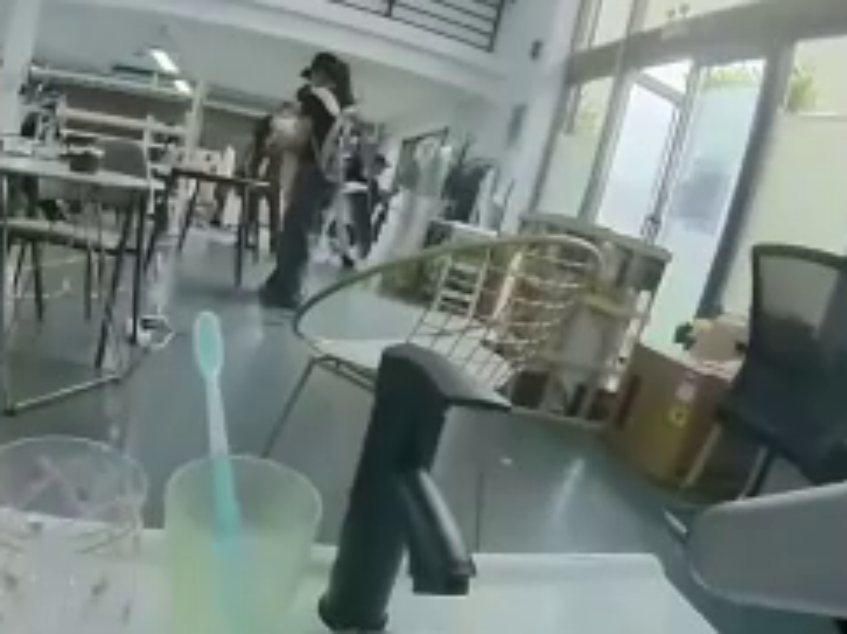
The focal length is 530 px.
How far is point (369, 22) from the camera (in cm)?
492.7
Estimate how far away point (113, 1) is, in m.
4.449
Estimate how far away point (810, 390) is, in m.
1.231
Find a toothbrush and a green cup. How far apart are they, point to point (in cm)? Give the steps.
Toothbrush: pixel (208, 348), depth ≈ 27.0 cm
Green cup: pixel (239, 548), depth ≈ 24.6 cm
Difference in the image plane ≈ 10.0 cm
Depth difference = 27.0 − 24.6 = 2.4 cm
Distance = √(difference in the image plane² + depth difference²) = √(10.0² + 2.4²) = 10.3 cm
